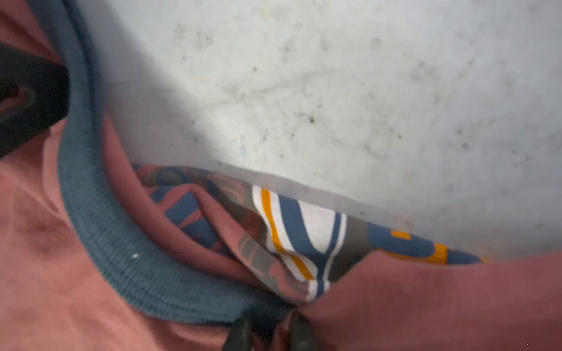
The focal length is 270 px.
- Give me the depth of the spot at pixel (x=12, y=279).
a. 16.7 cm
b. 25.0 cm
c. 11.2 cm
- c. 11.2 cm
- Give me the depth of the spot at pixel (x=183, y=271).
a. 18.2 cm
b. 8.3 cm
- b. 8.3 cm
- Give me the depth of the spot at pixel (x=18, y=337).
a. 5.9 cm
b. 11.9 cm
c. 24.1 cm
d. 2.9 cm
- b. 11.9 cm
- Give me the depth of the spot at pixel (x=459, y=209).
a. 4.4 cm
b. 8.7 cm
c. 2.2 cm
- b. 8.7 cm
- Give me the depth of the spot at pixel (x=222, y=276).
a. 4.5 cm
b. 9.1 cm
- b. 9.1 cm
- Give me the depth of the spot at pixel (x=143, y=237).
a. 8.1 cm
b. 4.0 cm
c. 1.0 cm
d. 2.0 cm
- a. 8.1 cm
